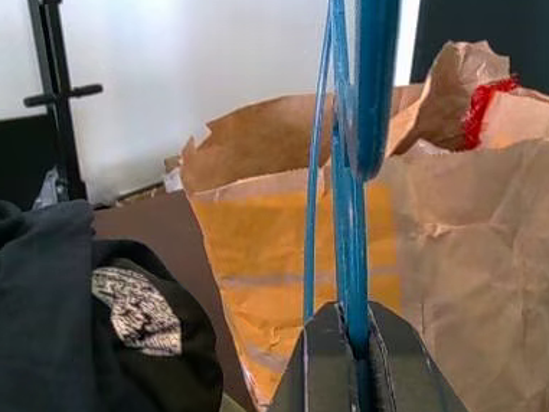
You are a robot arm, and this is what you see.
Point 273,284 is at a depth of 10 inches.
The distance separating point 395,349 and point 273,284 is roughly 6 inches.
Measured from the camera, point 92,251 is 16 inches away.
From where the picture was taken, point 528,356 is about 10 inches away.
